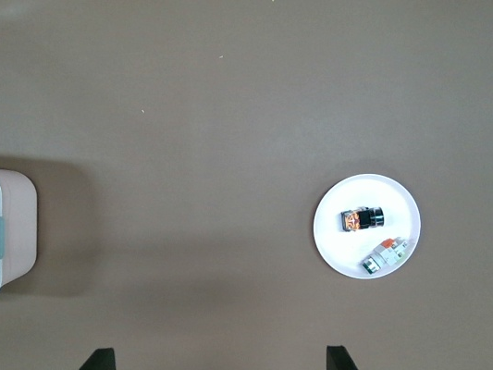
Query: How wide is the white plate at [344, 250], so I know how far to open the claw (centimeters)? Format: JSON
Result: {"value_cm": 18.5}
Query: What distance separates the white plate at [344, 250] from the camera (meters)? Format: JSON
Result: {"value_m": 0.642}
